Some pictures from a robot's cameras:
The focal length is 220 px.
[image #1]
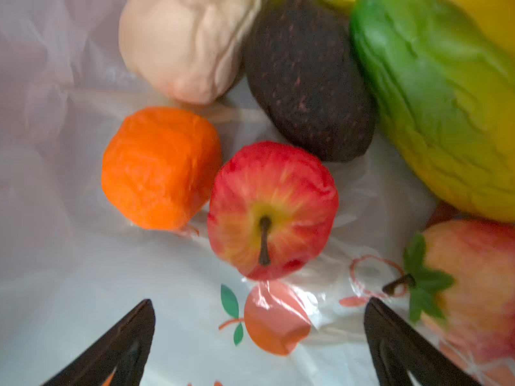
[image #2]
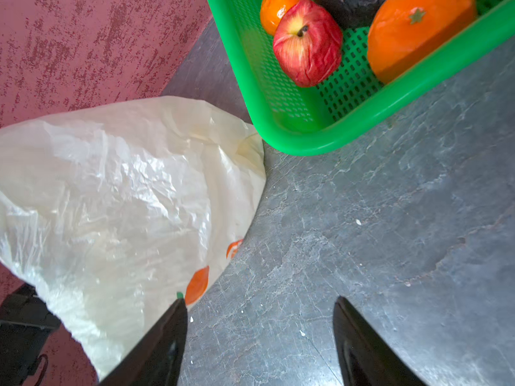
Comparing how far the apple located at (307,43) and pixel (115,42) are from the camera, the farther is pixel (115,42).
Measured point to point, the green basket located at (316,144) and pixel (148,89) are 53.5 cm apart.
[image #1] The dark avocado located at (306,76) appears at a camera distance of 9.6 cm.
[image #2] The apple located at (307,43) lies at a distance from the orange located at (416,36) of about 8.5 cm.
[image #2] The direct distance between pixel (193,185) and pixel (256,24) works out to 22.3 cm.
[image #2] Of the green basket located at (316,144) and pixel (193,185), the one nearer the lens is the green basket located at (316,144).
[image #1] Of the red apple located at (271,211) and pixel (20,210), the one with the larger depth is pixel (20,210).
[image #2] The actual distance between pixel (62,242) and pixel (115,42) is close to 41.9 cm.
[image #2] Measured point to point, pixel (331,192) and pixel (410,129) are 9.4 cm apart.
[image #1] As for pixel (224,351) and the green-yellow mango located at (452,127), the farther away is pixel (224,351).
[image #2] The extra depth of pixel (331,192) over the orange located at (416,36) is 9.0 cm.
